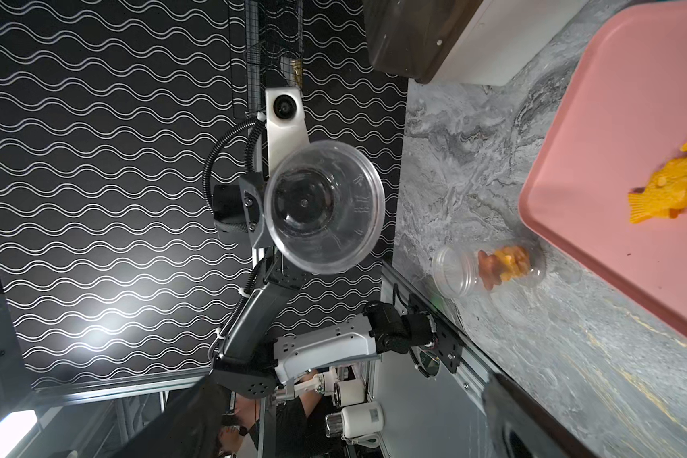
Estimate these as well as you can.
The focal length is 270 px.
Turn this picture through a full turn: is the jar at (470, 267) then on the right or left of it?
right

The jar would fall on which page of a book spread, left or right, if the image is printed mirrored?
left

Relative to the pink tray at (669, 57), is the camera's pointing error a rightward one?
no

